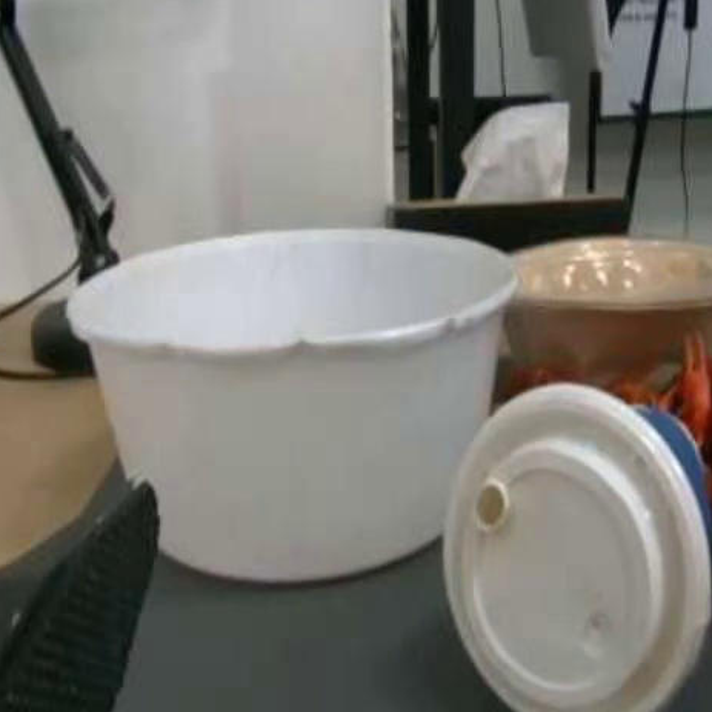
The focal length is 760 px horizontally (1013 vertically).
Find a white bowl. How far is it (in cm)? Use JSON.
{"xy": [294, 379], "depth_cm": 29.2}
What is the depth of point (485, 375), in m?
0.35
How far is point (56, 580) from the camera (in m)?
0.09
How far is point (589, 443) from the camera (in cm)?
23.3
